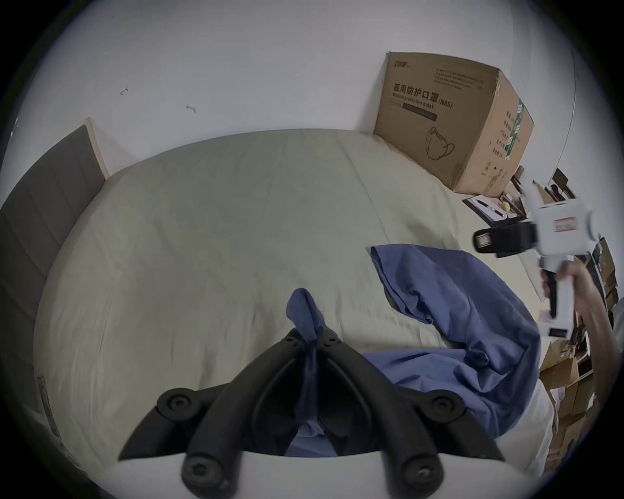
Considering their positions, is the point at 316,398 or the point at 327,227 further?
the point at 327,227

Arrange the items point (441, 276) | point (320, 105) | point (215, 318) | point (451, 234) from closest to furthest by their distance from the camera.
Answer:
point (215, 318) < point (441, 276) < point (451, 234) < point (320, 105)

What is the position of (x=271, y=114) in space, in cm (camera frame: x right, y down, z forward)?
(-18.6, -62.3, 68.5)

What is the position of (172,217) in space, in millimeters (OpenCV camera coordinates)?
(-290, -68, 307)

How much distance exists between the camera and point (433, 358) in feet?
0.53

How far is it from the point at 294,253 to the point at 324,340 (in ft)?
0.63

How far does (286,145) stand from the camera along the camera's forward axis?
1.884 feet

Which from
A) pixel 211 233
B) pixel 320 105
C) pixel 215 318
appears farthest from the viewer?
pixel 320 105

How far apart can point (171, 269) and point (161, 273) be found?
2.0 cm

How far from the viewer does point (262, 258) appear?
26.3 cm

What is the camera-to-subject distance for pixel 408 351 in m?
0.17

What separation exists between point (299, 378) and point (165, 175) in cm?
65.2

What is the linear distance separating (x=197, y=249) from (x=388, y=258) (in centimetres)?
30.6

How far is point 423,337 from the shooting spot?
0.20 metres

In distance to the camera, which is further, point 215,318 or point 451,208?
point 451,208

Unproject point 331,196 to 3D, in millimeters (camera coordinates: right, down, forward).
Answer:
(40, -114, 378)

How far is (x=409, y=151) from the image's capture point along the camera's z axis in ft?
2.20

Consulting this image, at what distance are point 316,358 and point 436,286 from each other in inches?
9.01

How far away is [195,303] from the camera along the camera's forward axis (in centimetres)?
20.6

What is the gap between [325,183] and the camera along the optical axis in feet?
1.35

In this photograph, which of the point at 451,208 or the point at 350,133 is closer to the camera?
the point at 451,208

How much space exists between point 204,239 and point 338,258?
221 millimetres

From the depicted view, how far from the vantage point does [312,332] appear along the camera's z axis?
0.331 feet
